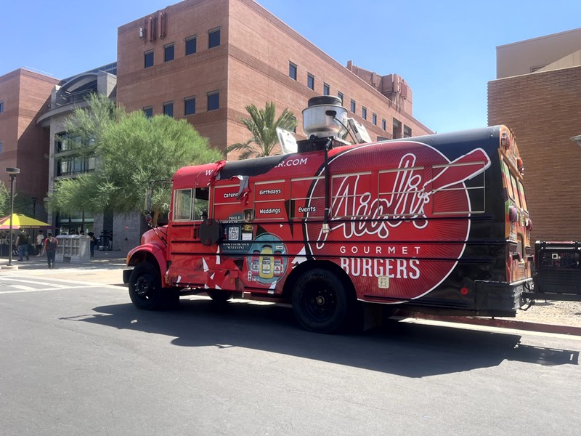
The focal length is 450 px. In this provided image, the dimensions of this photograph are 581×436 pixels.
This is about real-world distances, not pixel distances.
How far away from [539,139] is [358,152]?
937 centimetres

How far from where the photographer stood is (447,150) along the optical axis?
21.6 ft

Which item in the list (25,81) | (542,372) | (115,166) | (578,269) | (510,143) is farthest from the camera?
(25,81)

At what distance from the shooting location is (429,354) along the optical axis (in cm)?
646

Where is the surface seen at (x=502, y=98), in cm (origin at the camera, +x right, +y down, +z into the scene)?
(686, -387, 1466)

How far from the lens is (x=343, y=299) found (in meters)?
7.26

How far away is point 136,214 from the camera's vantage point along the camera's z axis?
32.8 m

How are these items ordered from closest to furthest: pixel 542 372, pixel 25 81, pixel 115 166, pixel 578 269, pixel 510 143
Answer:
1. pixel 542 372
2. pixel 510 143
3. pixel 578 269
4. pixel 115 166
5. pixel 25 81

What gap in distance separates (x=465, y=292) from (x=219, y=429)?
157 inches

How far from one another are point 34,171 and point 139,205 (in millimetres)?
31660

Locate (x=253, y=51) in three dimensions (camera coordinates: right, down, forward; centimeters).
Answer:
(-281, -1252, 3400)

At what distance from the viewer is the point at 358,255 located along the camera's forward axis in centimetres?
720

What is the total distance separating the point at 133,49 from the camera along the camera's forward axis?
37.7m

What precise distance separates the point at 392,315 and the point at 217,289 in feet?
11.1

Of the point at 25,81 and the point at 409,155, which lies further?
the point at 25,81

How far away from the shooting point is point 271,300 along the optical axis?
27.7 ft

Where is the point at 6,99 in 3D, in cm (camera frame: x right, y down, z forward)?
(-3057, -1277, 4866)

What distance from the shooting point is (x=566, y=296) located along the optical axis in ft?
24.5

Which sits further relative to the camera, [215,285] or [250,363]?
[215,285]

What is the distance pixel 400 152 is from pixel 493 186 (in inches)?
58.1

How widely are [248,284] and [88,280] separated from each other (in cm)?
1085

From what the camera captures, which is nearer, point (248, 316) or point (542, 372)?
point (542, 372)

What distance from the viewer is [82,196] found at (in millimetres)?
25172
